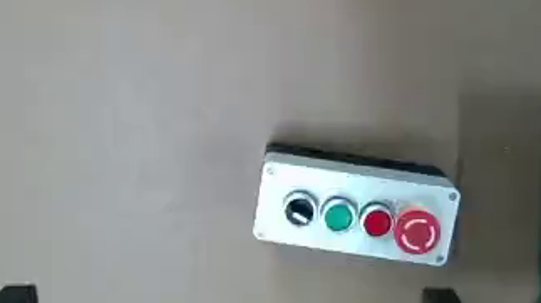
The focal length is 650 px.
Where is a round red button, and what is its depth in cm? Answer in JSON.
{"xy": [417, 233], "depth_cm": 53.8}
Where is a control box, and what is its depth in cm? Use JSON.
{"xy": [324, 200], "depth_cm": 55.5}
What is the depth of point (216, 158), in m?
0.62
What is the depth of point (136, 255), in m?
0.64
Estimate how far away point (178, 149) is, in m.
0.62
